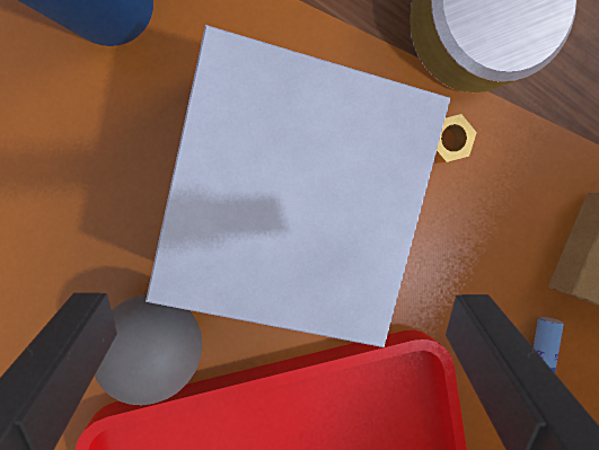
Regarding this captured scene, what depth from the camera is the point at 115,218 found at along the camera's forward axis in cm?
22.4

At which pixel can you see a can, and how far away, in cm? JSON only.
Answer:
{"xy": [491, 18], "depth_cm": 21.1}

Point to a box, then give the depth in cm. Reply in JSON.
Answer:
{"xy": [294, 191], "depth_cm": 16.9}

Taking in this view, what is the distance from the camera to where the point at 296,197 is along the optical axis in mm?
169

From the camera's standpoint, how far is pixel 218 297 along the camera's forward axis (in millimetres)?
168

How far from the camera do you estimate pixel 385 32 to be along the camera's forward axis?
0.787 feet

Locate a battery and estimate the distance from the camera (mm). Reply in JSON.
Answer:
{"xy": [548, 340], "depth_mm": 262}

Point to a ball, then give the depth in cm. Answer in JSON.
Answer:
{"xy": [150, 352], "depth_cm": 18.0}

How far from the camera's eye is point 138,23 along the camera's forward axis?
0.659 feet

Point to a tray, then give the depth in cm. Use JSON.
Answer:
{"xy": [293, 431], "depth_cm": 25.1}

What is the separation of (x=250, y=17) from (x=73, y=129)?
0.120 m

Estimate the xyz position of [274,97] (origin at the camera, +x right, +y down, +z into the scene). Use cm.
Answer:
(-1.1, -5.4, 16.4)

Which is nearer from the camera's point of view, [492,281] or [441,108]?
[441,108]

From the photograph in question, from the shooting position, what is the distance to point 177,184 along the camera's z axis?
161 mm

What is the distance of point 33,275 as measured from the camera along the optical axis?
0.719ft

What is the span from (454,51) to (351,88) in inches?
3.24

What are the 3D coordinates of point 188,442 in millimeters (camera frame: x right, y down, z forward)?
(-70, 137, 240)

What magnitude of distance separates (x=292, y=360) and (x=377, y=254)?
107mm

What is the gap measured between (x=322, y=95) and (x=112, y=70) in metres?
0.129

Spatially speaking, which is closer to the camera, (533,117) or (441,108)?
(441,108)

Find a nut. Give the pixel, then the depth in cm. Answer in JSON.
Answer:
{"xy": [460, 140], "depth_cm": 24.5}

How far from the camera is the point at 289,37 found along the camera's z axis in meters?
0.230
